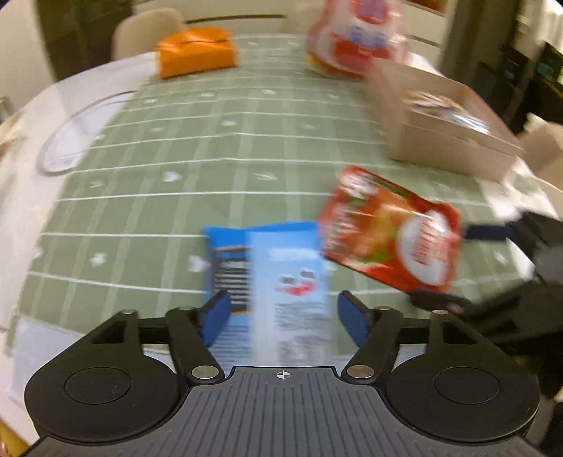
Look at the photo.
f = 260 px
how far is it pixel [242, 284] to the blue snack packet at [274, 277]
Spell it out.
One inch.

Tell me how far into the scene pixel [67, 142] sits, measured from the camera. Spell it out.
Twelve inches.

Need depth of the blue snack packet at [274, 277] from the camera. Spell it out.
Eight inches.

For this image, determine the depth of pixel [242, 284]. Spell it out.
Seven inches.

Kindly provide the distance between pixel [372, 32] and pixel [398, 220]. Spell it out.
Fourteen inches.

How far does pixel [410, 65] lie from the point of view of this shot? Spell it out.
Nineteen inches.

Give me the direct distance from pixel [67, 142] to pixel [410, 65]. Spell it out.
Twenty-nine inches.

